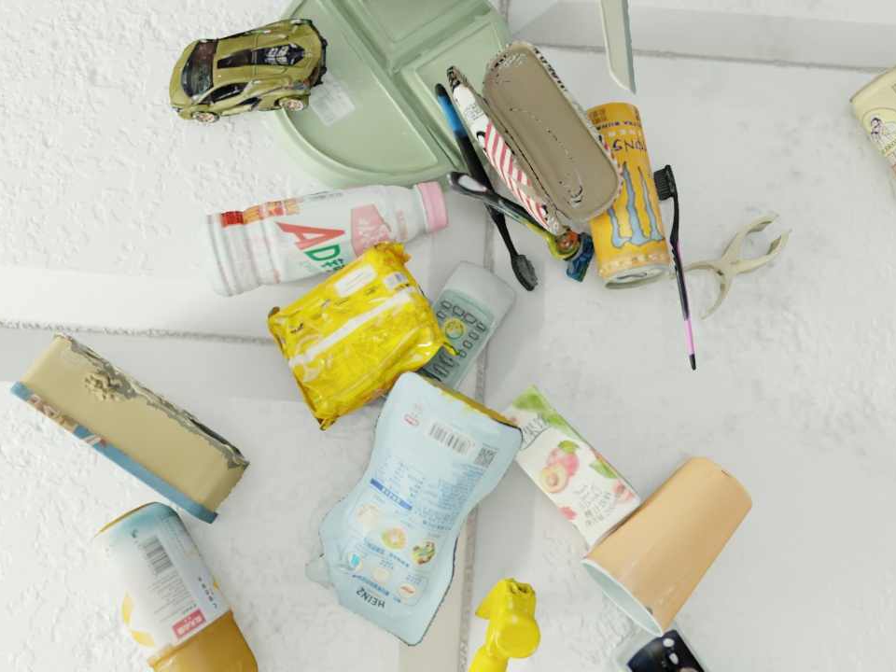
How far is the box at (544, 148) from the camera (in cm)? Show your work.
Opposite edges: (487, 64), (598, 216)
Actual size: about 14.9 cm
Apparent size = sqrt((598 - 487)^2 + (216 - 64)^2) = 188 px
Focal length: about 860 px
Depth = focal length * actual size / apparent size = 860 * 14.9 / 188 = 68.2 cm
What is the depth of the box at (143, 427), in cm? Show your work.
Opposite edges: (36, 360), (231, 491)
Actual size: about 17.8 cm
Apparent size = sqrt((231 - 36)^2 + (491 - 360)^2) = 235 px
Depth = focal length * actual size / apparent size = 860 * 17.8 / 235 = 65.1 cm
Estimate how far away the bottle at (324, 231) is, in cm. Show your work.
Opposite edges: (203, 258), (446, 206)
Actual size: about 20.2 cm
Apparent size = sqrt((446 - 203)^2 + (258 - 206)^2) = 249 px
Depth = focal length * actual size / apparent size = 860 * 20.2 / 249 = 69.8 cm
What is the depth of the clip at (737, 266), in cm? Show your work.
Opposite edges: (776, 215), (704, 316)
Actual size: about 10.4 cm
Apparent size = sqrt((776 - 704)^2 + (316 - 215)^2) = 124 px
Depth = focal length * actual size / apparent size = 860 * 10.4 / 124 = 72.1 cm
